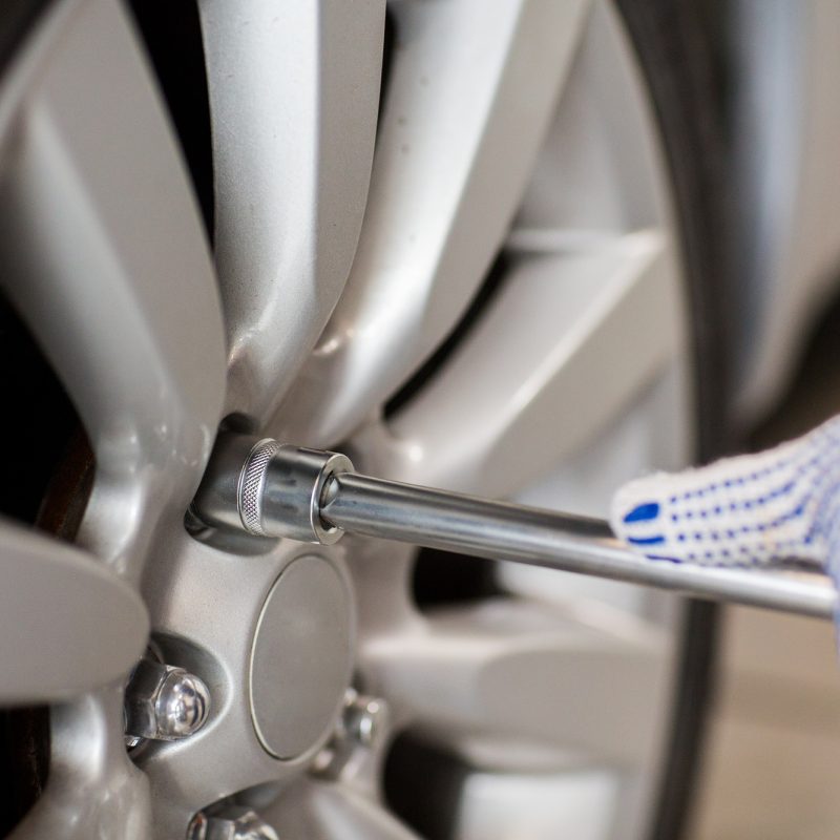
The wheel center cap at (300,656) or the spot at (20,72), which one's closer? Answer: The spot at (20,72).
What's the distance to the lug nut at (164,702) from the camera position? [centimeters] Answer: 40.8 cm.
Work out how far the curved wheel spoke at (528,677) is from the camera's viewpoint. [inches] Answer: 22.5 in.
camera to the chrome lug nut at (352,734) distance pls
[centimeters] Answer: 50.4 cm.
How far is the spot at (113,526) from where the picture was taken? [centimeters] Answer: 39.9 cm.
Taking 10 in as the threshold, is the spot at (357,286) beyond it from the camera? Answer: Yes.
